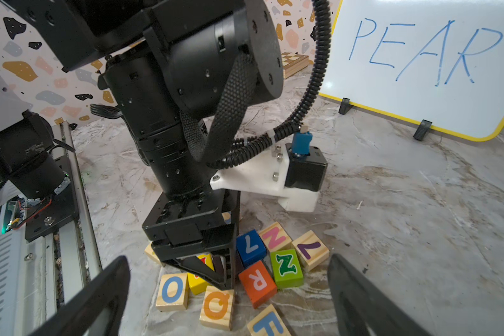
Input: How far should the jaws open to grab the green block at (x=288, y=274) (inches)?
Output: 1.2
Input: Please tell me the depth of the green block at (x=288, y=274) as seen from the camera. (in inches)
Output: 8.6
